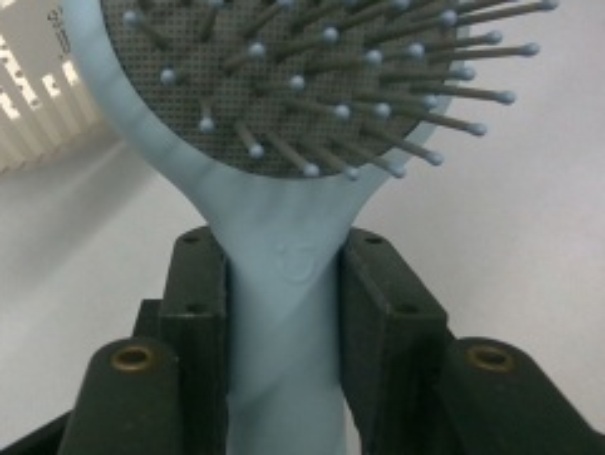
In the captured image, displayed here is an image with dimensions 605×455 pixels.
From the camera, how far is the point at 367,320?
0.081m

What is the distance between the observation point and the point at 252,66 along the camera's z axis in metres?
0.080

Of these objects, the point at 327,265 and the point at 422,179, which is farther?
the point at 422,179

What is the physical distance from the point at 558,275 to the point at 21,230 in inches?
7.90

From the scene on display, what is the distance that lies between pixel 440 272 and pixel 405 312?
13.3 centimetres

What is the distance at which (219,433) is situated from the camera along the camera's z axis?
0.078m

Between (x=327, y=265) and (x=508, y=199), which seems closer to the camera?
(x=327, y=265)

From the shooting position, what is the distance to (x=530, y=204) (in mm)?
221

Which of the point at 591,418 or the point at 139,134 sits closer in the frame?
the point at 139,134

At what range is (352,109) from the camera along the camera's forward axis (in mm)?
84

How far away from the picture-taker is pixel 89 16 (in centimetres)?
7.4

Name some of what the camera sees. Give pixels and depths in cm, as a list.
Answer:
- bristles (305, 46): 7.9 cm

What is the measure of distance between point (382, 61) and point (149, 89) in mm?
35

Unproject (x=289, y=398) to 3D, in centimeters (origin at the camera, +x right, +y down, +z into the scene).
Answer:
(-0.2, 2.8, 8.9)

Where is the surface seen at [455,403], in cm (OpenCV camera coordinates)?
(1.8, 2.1, 6.6)

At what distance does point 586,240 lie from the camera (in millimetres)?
215

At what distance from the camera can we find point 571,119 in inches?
9.42
